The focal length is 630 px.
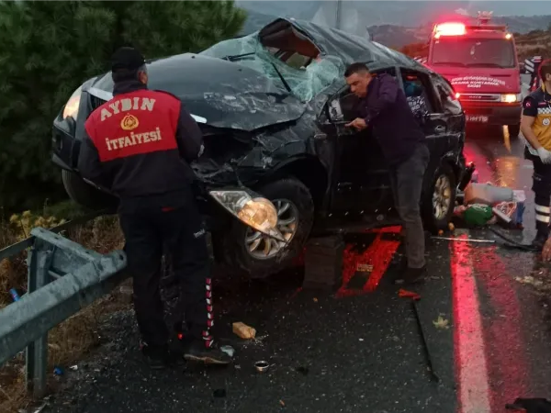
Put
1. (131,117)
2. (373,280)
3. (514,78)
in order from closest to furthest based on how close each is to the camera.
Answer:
(131,117) → (373,280) → (514,78)

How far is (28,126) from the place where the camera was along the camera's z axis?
23.1 feet

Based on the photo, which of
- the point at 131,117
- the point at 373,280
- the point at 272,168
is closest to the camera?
the point at 131,117

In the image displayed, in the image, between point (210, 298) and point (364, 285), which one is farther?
point (364, 285)

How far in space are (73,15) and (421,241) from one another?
15.4ft

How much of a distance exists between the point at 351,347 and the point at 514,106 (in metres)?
9.66

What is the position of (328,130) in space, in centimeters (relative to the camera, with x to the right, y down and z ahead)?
(41, -59, 489)

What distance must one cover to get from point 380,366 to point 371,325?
0.60 m

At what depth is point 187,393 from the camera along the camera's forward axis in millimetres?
3651

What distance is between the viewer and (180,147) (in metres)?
3.73

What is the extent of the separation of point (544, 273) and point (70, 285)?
4219mm

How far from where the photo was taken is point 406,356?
4.09m

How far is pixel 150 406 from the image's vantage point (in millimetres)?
3539

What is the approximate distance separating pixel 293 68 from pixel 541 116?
2.45m

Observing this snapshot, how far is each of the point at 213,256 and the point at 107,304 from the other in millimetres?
1099

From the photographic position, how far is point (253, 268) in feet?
14.7

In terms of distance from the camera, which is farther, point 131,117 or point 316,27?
point 316,27

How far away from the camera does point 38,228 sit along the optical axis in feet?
12.3

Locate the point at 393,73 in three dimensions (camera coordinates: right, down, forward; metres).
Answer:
(1.09, -1.22, 5.72)

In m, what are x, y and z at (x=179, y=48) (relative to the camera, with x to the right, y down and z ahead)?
(-1.19, -1.97, 7.85)

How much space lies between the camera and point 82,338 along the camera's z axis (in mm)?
4321

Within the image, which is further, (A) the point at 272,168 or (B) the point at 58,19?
(B) the point at 58,19

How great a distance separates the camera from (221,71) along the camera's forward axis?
5004mm
